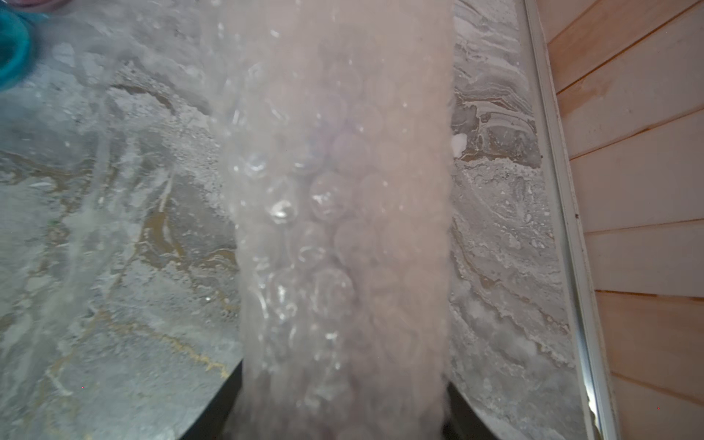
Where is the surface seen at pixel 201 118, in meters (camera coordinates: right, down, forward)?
(-0.085, -0.057, 0.153)

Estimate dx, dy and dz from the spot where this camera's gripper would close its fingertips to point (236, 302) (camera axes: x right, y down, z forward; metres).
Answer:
(-0.058, -0.006, 0.043)

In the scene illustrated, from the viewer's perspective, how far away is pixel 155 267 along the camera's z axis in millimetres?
136

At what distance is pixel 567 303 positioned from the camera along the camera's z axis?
6.61 inches

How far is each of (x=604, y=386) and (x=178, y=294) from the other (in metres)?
0.284

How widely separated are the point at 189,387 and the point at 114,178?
0.116 metres

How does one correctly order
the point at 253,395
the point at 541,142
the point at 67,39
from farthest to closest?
1. the point at 541,142
2. the point at 67,39
3. the point at 253,395

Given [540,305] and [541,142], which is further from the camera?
[541,142]

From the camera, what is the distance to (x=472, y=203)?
168 mm

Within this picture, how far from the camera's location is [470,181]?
171mm

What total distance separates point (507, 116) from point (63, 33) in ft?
0.985

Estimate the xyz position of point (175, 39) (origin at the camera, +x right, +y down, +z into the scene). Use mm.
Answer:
(-106, -107, 159)

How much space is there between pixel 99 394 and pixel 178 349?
0.040m

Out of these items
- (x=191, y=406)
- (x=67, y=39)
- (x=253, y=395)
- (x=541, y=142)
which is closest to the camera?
(x=253, y=395)

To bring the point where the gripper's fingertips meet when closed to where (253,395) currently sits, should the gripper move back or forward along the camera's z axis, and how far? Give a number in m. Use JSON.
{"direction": "back", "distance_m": 0.033}

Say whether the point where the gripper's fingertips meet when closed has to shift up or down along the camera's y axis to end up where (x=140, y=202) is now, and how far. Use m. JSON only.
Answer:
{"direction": "up", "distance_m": 0.058}

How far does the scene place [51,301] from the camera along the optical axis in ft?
0.418

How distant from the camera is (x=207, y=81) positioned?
157 mm

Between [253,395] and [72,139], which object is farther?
[72,139]

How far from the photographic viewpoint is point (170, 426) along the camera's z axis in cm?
12.5

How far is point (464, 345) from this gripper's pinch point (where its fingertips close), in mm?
98

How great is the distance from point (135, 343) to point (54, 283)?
2.04 inches

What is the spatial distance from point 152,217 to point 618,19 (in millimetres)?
365

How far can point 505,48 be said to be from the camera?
0.642 feet

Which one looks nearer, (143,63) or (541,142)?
(143,63)

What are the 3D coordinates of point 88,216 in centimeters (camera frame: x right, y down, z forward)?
(-13.8, 0.0, 13.6)

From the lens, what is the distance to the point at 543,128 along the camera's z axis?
0.189 m
